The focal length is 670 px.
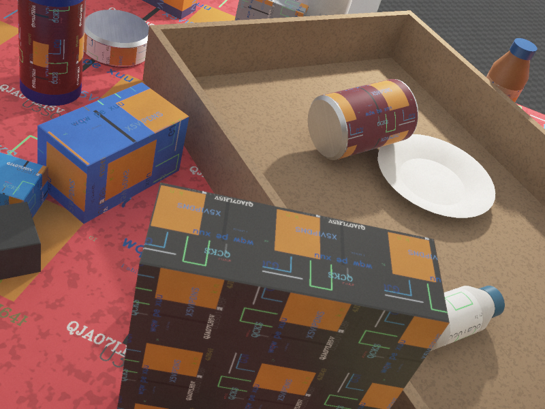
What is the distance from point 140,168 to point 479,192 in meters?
0.398

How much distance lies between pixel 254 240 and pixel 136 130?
0.303 m

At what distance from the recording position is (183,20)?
937 millimetres

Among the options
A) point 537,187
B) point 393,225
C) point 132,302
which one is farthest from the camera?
point 537,187

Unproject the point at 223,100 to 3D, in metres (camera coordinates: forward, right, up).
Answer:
(0.815, -0.060, 0.127)

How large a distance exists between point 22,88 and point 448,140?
0.526 m

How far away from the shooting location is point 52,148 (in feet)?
1.962

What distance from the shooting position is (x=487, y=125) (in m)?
0.866

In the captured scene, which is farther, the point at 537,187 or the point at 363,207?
the point at 537,187

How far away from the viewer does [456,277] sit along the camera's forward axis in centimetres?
68.7

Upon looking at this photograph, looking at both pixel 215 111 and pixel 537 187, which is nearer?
pixel 215 111

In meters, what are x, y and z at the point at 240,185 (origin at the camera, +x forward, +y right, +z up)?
(0.642, -0.031, 0.019)

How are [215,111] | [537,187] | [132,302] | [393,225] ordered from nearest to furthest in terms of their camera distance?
[132,302], [215,111], [393,225], [537,187]

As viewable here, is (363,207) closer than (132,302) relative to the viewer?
No

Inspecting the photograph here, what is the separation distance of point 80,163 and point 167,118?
106mm

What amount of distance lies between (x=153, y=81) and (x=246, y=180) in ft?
0.742

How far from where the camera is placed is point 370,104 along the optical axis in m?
0.734

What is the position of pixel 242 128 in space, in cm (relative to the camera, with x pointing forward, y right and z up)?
(78.4, -3.6, 8.9)

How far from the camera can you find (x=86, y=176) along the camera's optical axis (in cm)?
58.3

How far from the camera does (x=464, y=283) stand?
683mm

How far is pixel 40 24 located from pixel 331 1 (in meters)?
0.399

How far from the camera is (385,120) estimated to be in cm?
74.0

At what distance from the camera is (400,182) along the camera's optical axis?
0.765 meters
